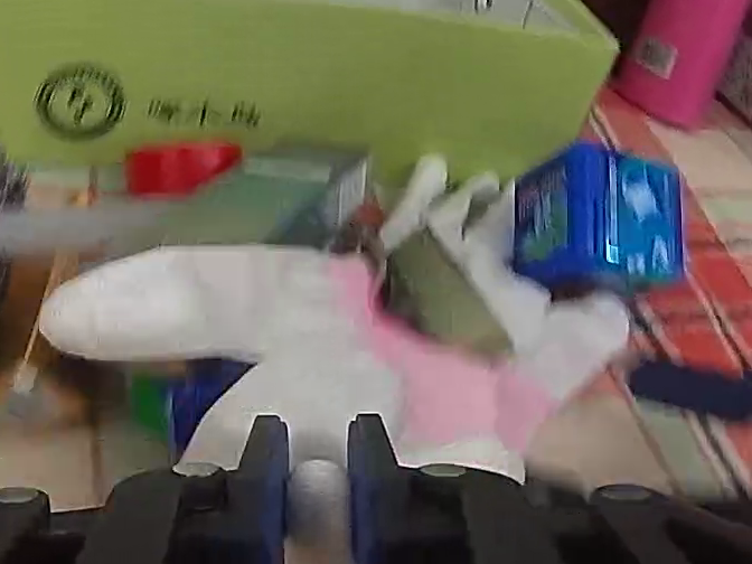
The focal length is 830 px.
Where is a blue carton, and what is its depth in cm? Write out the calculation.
Location: (599, 218)
Opposite edges: (598, 284), (600, 144)
Size in pixels = √((600 − 598)² + (284 − 144)²) = 140 px
True size ≈ 5.7 cm
Distance = focal length × true size / size in pixels = 830 × 5.7 / 140 = 33.8 cm
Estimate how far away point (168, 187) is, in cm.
30.4
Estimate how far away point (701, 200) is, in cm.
45.3
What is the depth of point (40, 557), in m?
0.086
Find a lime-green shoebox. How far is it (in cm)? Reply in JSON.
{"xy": [139, 1], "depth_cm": 29.8}
